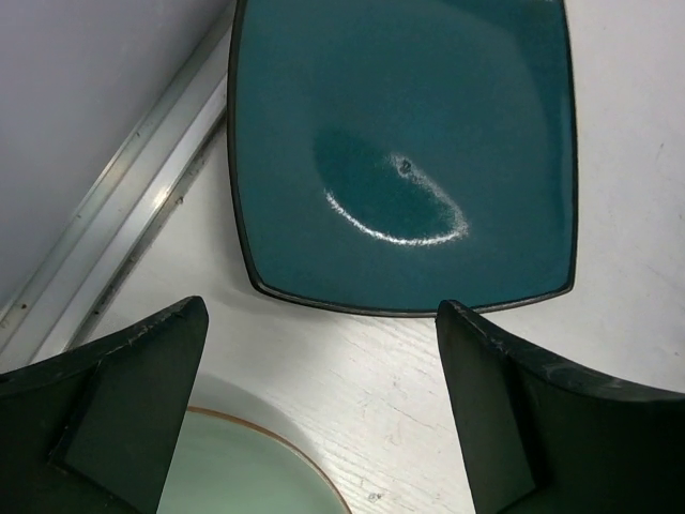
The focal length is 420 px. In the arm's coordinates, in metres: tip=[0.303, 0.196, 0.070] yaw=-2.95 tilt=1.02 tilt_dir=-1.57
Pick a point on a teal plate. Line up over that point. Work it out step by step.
Teal plate: pixel (402, 129)
Where the gripper would land: (298, 307)
Offset right in the picture ≈ 0.052 m
Offset up in the picture ≈ 0.088 m
Picture right, in the arm's axes = (cos(yaw), sin(yaw)) = (cos(-2.95), sin(-2.95)) = (-0.982, -0.190)
Picture up, in the arm's axes = (-sin(yaw), cos(yaw)) = (0.190, -0.982)
Move = offset right × picture right + offset up × picture up = 0.052 × (-0.982, -0.190) + 0.088 × (0.190, -0.982) = (-0.034, -0.096) m
New position = tip + move = (0.303, 0.196) + (-0.034, -0.096) = (0.269, 0.100) m
Distance to move = √((-0.034)² + (-0.096)²) = 0.102 m
Lined up to begin with (within 0.02 m)? 0.102 ≥ 0.02, so no
